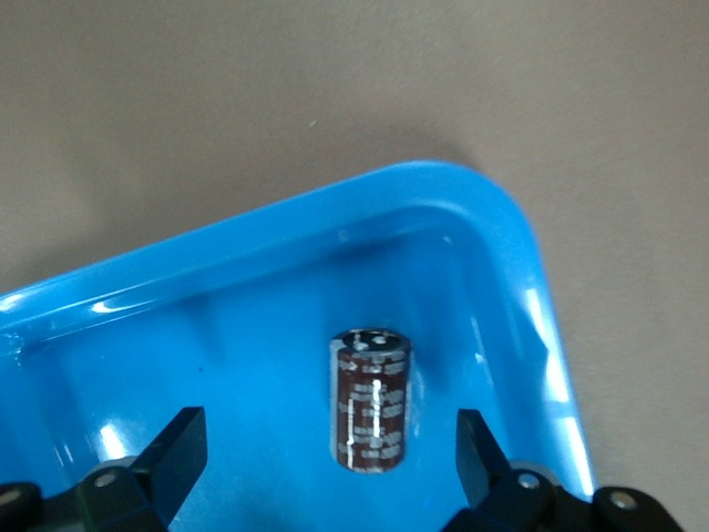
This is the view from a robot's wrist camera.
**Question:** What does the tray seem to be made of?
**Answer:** Shiny plastic

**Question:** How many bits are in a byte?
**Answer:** Eight bits

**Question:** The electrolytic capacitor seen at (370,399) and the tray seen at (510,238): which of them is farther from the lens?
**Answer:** the electrolytic capacitor

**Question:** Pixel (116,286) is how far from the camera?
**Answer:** 157 millimeters

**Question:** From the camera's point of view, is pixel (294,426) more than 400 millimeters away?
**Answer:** no

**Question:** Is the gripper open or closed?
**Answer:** The gripper is open.

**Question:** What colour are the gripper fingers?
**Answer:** Black

